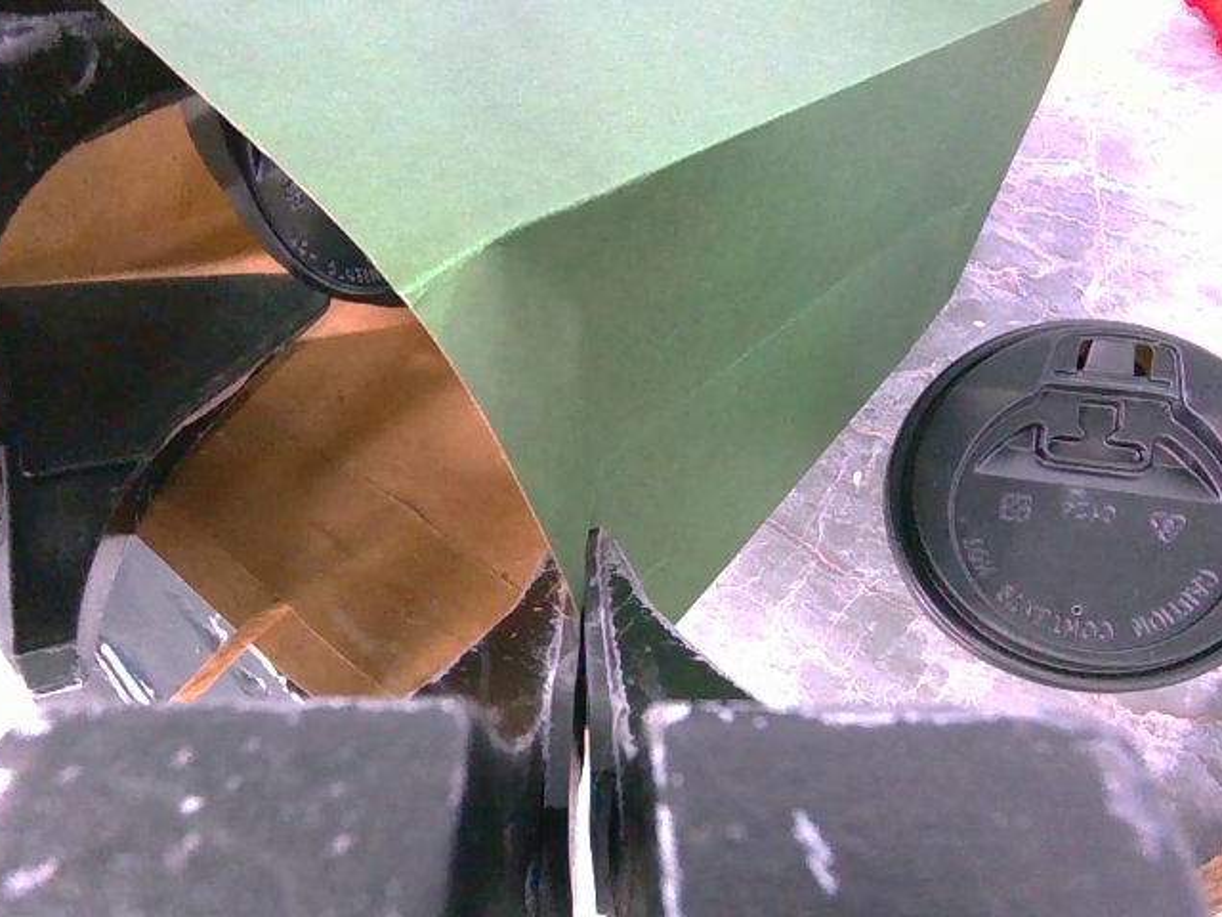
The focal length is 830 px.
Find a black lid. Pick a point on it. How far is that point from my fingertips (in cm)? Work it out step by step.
Where the fingertips would meet: at (584, 554), depth ≈ 15.0 cm
Black lid: at (1100, 488), depth ≈ 18.9 cm
Ahead = object depth − fingertip depth = 18.9 − 15.0 = 3.9 cm
Right of the fingertips ≈ 11.8 cm
Down from the fingertips ≈ -1.1 cm
Distance = √(ahead² + right² + down²) = √(3.9² + 11.8² + (-1.1)²) = 12.5 cm
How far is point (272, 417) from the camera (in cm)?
23.1
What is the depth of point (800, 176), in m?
0.154
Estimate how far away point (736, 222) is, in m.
0.141
